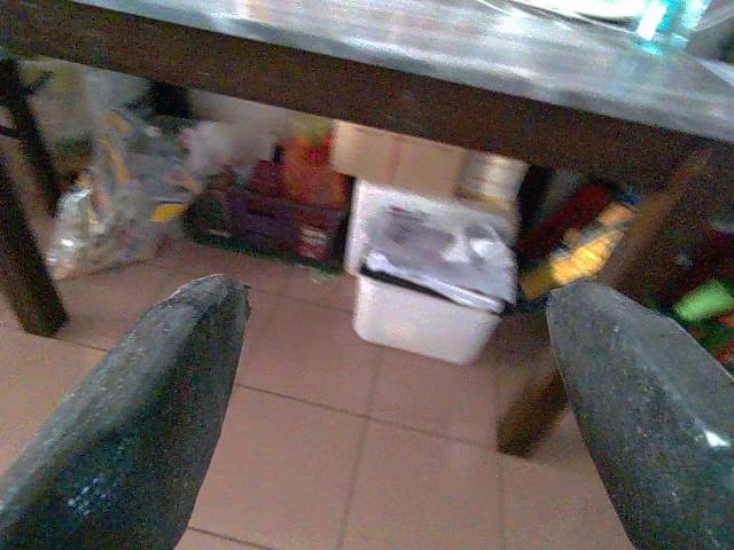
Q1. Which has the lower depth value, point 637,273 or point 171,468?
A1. point 171,468

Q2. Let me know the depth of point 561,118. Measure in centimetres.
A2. 48.2 cm

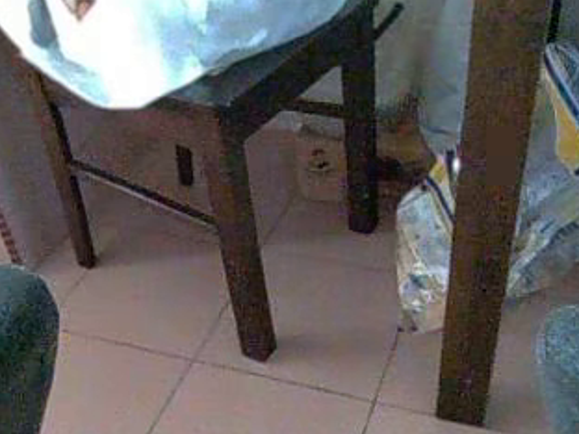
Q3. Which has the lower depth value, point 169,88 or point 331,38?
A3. point 169,88

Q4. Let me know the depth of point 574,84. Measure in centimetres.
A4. 97.9 cm

